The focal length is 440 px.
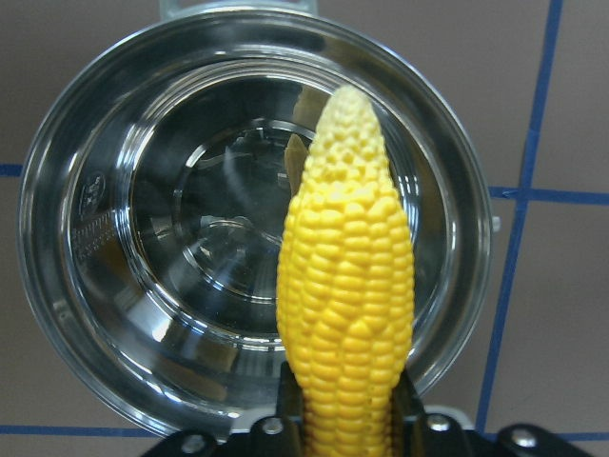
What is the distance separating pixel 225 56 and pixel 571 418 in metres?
0.450

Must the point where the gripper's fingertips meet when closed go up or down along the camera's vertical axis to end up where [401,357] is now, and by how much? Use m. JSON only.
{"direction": "up", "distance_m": 0.020}

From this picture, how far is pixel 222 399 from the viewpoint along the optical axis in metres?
0.273

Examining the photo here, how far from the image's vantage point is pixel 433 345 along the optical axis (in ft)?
0.818

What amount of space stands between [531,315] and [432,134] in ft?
0.831

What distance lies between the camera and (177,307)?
31.4 cm

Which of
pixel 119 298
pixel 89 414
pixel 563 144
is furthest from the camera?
pixel 89 414

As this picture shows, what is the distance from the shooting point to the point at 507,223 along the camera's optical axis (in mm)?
365

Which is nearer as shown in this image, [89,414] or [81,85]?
[81,85]

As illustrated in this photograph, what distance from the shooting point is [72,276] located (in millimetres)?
240

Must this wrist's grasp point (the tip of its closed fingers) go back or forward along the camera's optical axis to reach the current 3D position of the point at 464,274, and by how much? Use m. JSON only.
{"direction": "forward", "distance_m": 0.078}

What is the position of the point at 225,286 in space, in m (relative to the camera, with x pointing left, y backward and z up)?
(0.064, -0.335, -0.044)

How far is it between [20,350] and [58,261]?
209 mm

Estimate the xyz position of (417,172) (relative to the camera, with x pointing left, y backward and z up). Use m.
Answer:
(-0.061, -0.248, 0.031)

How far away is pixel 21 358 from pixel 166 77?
310 mm

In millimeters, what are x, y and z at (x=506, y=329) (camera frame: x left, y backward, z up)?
(-177, -393, -91)

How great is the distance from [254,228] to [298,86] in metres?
0.111

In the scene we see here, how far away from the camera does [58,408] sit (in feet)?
1.306

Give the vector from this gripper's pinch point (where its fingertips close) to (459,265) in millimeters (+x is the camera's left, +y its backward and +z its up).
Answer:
(-70, -79, 38)

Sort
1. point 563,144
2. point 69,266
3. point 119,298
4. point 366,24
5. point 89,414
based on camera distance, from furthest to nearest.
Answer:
point 89,414, point 563,144, point 366,24, point 119,298, point 69,266

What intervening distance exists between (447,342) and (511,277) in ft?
0.546

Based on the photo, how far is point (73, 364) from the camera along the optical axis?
0.235 m

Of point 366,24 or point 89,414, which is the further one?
point 89,414

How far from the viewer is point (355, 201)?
121mm

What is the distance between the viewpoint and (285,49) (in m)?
0.205

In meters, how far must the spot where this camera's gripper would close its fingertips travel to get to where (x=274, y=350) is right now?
0.165

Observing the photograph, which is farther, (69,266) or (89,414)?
(89,414)
